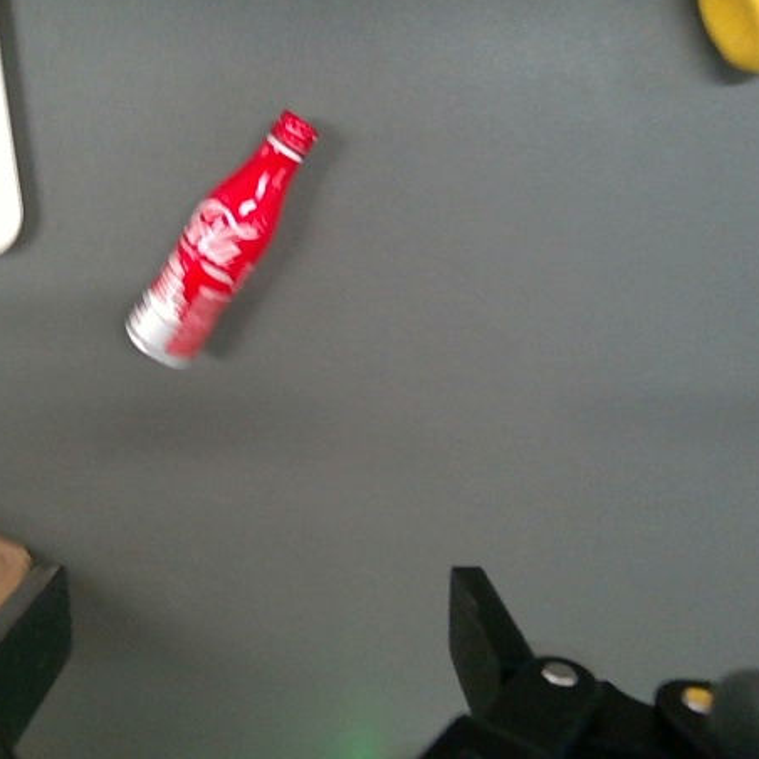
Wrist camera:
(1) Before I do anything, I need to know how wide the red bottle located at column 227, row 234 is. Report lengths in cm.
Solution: 5.1 centimetres
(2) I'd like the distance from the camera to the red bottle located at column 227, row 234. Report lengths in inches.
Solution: 16.3 inches
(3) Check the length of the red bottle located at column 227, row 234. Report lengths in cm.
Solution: 18.6 centimetres
